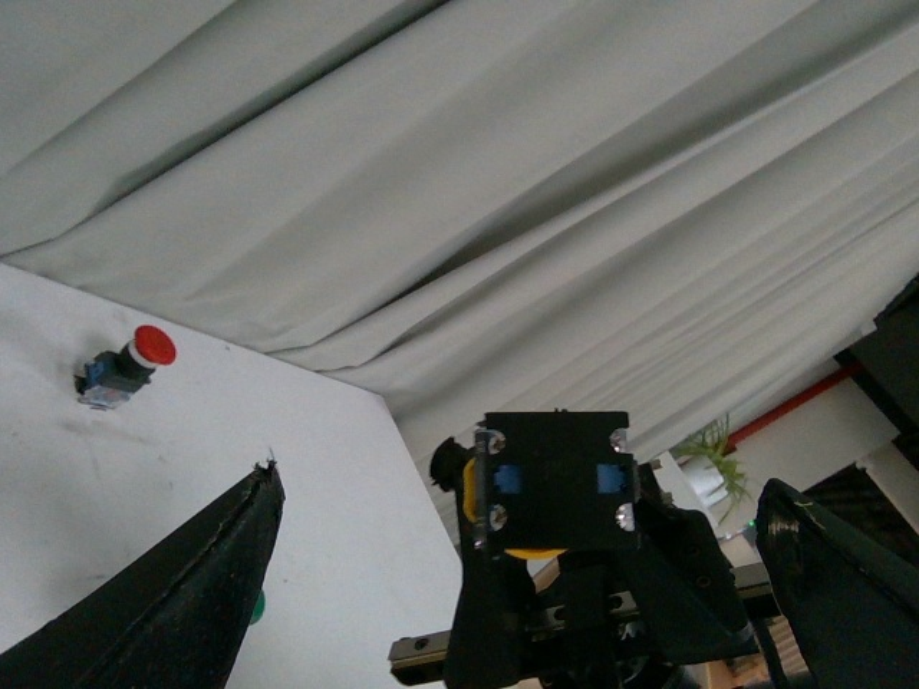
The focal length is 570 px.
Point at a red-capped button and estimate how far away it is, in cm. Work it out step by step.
Position in the image: (154, 345)
Endpoints: (137, 328), (171, 362)
Size in pixels = √((171 - 137)² + (362 - 328)²) = 48 px
Physical size ≈ 3.6 cm
Distance = focal length · physical size / size in pixels = 570 · 3.6 / 48 = 42.8 cm
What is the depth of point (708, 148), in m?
0.704
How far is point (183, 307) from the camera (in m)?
0.598
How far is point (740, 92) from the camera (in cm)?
65.0
